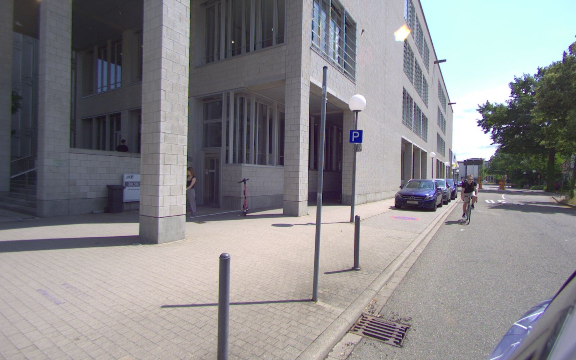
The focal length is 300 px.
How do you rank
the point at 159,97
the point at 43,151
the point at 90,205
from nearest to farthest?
the point at 159,97
the point at 43,151
the point at 90,205

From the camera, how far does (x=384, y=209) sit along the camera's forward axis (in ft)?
43.9

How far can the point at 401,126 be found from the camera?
2390 cm

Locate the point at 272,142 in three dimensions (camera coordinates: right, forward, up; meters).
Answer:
(-0.53, 13.67, 1.50)

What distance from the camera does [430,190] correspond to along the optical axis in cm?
1388

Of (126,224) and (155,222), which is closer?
(155,222)

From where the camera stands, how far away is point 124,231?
667 cm

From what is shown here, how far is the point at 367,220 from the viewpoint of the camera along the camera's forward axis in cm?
1002

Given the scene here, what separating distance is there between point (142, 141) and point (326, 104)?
4037mm

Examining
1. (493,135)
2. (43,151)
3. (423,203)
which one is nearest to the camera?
(43,151)

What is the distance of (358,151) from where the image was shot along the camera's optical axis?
50.5ft

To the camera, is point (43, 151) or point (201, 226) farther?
point (43, 151)

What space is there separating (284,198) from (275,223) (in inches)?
86.4

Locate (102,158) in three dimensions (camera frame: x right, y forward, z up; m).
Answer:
(-6.17, 10.14, 0.58)

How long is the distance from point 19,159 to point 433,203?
65.5 ft

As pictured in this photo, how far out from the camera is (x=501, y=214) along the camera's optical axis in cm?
1280

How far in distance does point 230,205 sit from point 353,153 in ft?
22.0

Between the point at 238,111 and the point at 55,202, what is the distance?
695cm

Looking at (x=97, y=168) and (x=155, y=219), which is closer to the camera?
(x=155, y=219)

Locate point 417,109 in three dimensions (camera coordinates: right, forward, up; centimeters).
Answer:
(1469, 3275, 712)

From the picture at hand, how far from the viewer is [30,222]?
24.3 ft

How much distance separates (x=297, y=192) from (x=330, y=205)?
408 centimetres

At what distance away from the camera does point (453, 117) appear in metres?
75.9
